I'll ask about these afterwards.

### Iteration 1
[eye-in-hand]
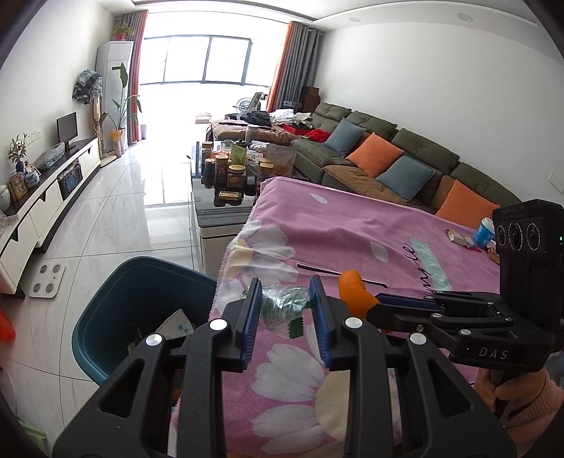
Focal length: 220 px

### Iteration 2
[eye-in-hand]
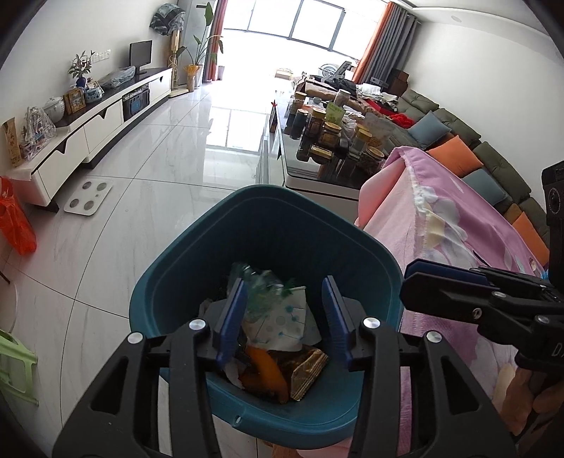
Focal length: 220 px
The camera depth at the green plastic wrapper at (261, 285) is 22.7 centimeters.
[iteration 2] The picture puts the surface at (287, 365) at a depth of 19.6 centimeters.
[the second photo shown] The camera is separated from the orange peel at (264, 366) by 18.2 centimeters.
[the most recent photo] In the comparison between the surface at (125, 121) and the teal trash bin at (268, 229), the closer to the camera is the teal trash bin at (268, 229).
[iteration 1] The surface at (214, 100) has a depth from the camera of 396.7 centimeters.
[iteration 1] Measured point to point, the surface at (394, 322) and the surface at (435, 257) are 30.6 centimeters apart.
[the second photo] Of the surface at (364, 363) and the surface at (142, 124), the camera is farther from the surface at (142, 124).
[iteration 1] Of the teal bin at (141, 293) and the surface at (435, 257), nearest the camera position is the teal bin at (141, 293).
